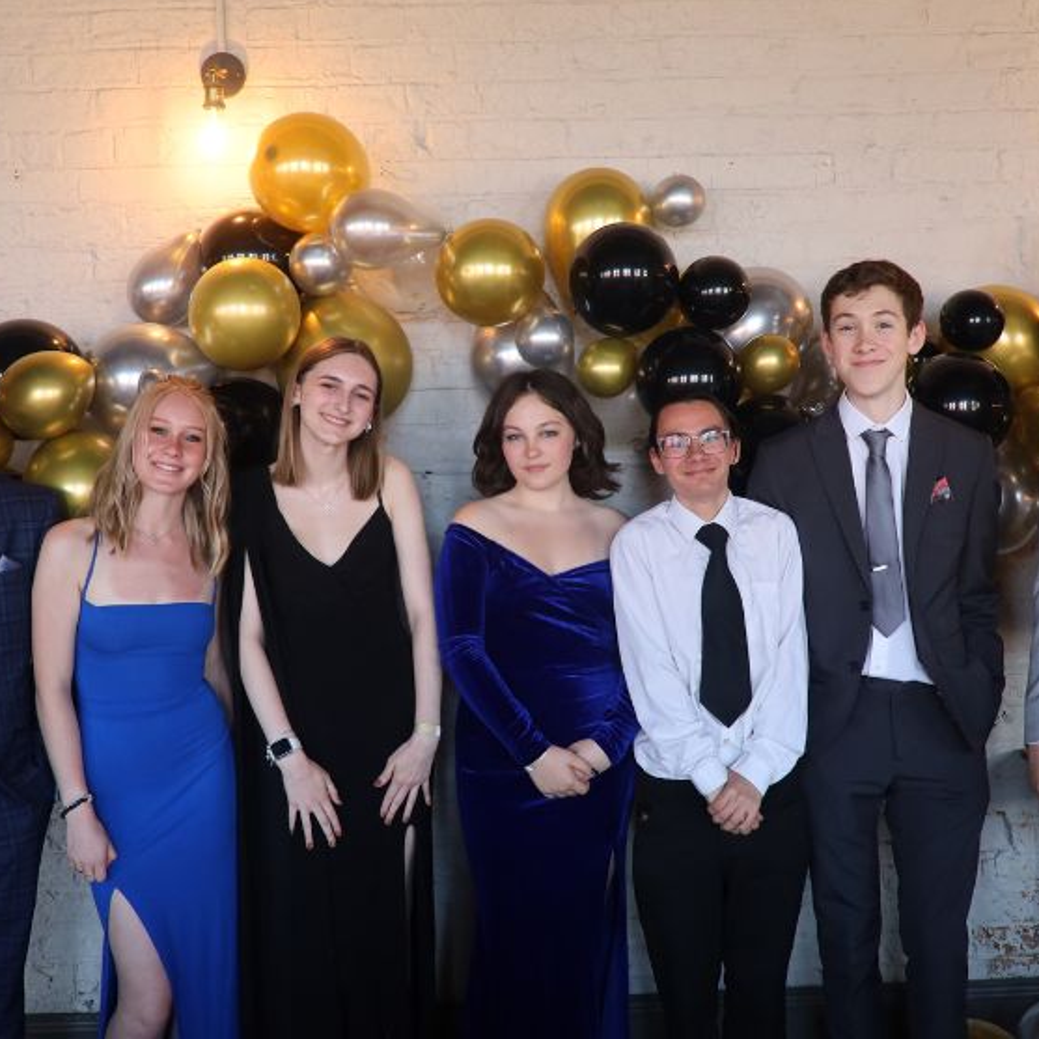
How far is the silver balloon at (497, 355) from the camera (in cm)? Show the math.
Edge pixels: (476, 329), (500, 382)
Real span ≈ 13.9 cm
Span in the image = √((500 − 476)² + (382 − 329)²) = 58 px
Focal length ≈ 1200 px
Distance from the camera = focal length × real span ÷ span in the image = 1200 × 13.9 ÷ 58 = 287.6 cm
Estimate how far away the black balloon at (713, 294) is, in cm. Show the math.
Edge pixels: (713, 255), (713, 332)
Real span ≈ 17.2 cm
Span in the image = 332 − 255 = 77 px
Distance from the camera = focal length × real span ÷ span in the image = 1200 × 17.2 ÷ 77 = 268.1 cm
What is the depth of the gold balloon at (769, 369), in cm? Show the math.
Edge pixels: (739, 365), (801, 365)
Real span ≈ 14.3 cm
Span in the image = 801 − 739 = 62 px
Distance from the camera = focal length × real span ÷ span in the image = 1200 × 14.3 ÷ 62 = 276.8 cm
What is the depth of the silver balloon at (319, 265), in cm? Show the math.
Edge pixels: (299, 239), (336, 290)
Real span ≈ 14.4 cm
Span in the image = √((336 − 299)² + (290 − 239)²) = 63 px
Distance from the camera = focal length × real span ÷ span in the image = 1200 × 14.4 ÷ 63 = 274.3 cm
